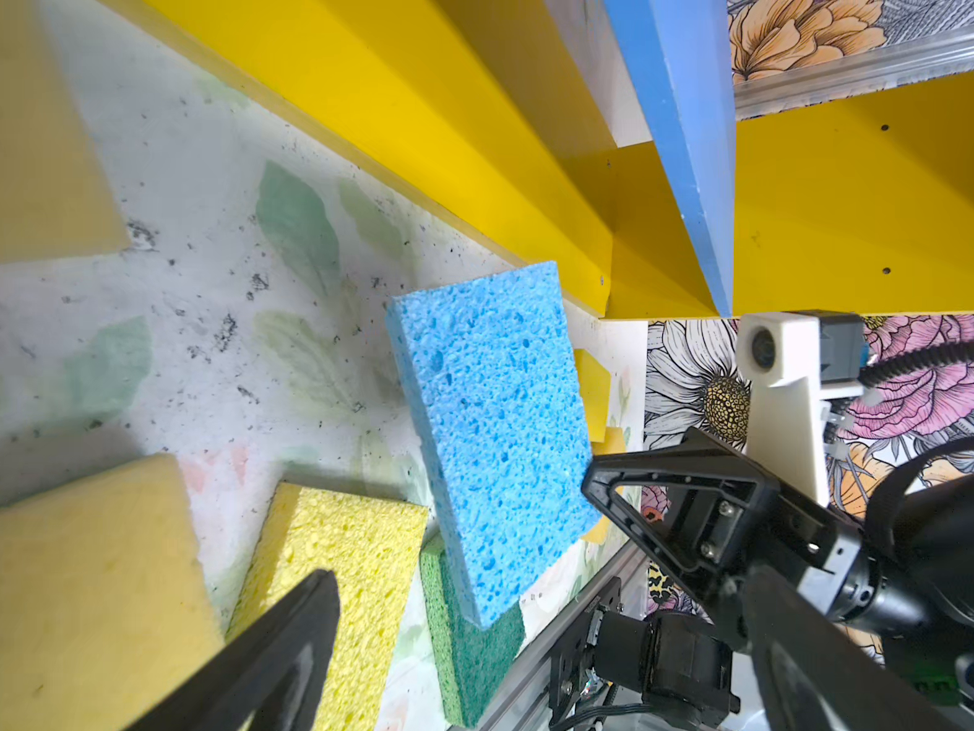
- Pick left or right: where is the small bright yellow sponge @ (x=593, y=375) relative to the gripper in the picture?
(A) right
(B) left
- A
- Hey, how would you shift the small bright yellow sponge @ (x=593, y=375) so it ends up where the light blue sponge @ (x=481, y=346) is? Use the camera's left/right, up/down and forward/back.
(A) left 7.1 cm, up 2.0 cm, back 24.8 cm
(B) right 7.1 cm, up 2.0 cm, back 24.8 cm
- A
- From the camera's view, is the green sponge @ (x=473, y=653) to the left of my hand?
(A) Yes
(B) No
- A
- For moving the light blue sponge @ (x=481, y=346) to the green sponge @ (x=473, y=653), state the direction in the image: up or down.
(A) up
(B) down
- B
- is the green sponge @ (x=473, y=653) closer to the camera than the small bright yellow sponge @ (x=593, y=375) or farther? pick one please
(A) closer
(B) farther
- A
